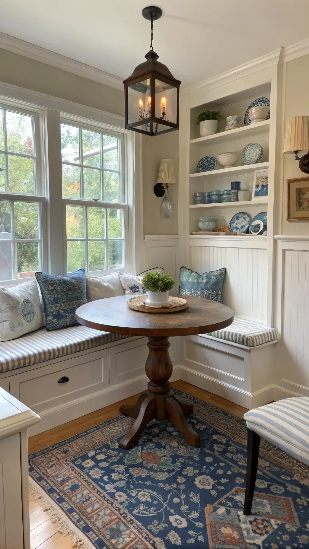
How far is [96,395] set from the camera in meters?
2.54

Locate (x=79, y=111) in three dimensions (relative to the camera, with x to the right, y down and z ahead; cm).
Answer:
(-61, -133, 288)

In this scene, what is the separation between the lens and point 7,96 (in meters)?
2.47

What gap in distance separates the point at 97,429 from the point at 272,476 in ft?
3.60

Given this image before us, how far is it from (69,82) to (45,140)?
536 mm

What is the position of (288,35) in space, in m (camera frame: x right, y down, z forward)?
(0.91, -1.63, 2.41)

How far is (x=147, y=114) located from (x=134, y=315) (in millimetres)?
1106

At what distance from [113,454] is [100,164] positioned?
2.31 meters

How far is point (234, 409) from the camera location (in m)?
2.62

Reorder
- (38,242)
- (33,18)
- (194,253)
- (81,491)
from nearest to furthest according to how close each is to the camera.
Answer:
1. (81,491)
2. (33,18)
3. (38,242)
4. (194,253)

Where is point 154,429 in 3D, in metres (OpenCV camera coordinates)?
(0.00, 1.02, 2.32)

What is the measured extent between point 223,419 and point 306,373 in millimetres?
726

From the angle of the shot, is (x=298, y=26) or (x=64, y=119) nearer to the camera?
(x=298, y=26)

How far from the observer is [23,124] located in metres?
2.66

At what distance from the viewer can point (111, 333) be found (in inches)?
102

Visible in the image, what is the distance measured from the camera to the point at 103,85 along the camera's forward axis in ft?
9.98

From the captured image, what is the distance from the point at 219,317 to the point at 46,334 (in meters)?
1.22

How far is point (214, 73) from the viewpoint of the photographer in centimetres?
302

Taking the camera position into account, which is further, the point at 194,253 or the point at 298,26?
the point at 194,253

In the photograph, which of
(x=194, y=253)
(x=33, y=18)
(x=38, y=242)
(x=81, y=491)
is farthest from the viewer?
(x=194, y=253)

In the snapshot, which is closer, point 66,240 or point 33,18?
point 33,18

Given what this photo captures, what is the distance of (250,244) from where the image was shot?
3006 millimetres

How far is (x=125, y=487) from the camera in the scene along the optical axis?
180cm
